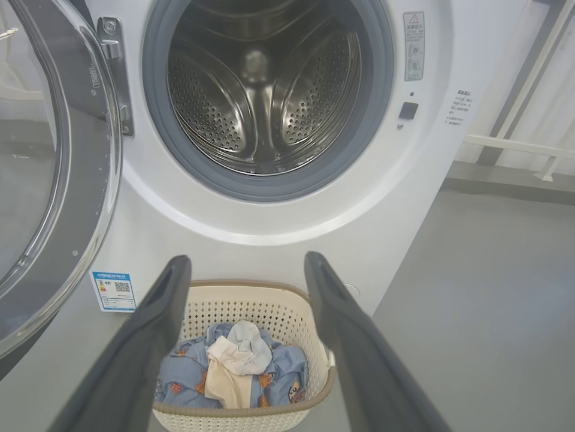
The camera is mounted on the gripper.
### Is the QR-code label located at (113, 285) small enough across to fit a 10 cm opening? Answer yes or no.
Yes.

### Tell me the distance from the viewpoint to the QR-code label located at (113, 285).
~52.4 cm.

### Where along the depth axis is the basket, counting from the camera?
~54.3 cm.

